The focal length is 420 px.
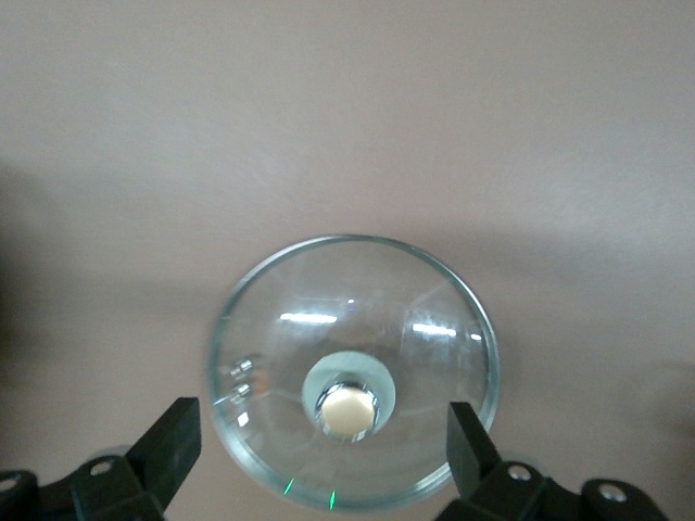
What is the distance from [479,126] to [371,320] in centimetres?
17.4

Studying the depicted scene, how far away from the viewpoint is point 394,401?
321 millimetres

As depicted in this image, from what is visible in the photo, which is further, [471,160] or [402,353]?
[402,353]

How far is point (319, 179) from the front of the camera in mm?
330

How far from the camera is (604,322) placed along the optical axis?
342 millimetres

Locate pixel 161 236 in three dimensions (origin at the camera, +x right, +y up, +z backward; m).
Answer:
(-0.154, 0.024, -0.340)

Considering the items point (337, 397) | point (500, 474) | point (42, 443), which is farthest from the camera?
point (42, 443)

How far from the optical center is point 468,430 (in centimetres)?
12.8

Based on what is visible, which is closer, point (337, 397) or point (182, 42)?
point (337, 397)

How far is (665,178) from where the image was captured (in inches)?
12.79

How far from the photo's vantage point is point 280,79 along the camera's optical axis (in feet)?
1.051

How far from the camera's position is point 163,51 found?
319 mm

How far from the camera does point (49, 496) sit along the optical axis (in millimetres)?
100

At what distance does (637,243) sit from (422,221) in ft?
0.566

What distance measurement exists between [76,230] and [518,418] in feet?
1.310

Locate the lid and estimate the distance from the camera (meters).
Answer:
[358,316], 0.345 meters

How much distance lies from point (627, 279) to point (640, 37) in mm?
183

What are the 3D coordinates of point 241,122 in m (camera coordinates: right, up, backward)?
(-0.085, 0.111, -0.325)
